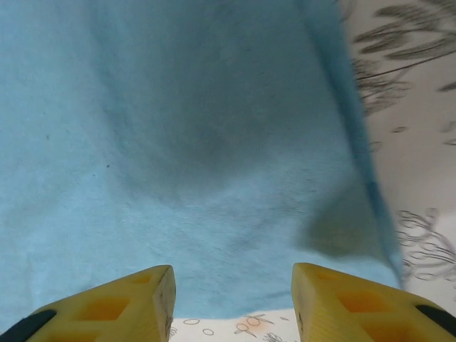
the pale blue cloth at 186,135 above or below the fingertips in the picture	above
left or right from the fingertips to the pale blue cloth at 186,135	left
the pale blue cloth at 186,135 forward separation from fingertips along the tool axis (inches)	1.0
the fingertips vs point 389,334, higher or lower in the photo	higher
